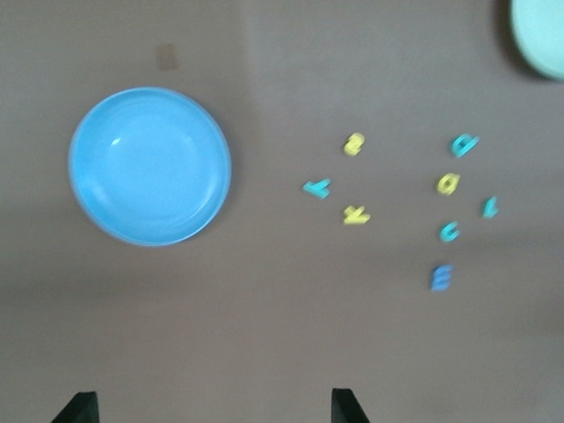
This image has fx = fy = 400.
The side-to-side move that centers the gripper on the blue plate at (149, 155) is 11.0 centimetres left.
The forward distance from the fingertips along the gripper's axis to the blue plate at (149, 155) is 36.0 centimetres.
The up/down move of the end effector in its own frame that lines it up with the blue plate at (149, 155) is 15.2 centimetres up.
